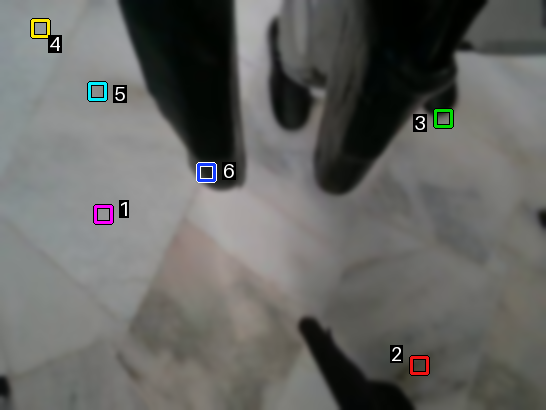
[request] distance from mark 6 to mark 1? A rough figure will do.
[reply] ~598 millimetres
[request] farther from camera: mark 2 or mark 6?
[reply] Mark 2 lies farther out.
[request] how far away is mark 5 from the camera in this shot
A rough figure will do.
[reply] It's about 608 millimetres away.
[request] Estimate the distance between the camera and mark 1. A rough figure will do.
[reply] 610 millimetres.
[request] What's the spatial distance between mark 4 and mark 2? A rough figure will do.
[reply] I'd say 905 millimetres.
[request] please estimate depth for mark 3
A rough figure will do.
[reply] Maybe 615 millimetres.
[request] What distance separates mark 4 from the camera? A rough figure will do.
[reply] It's 606 millimetres away.
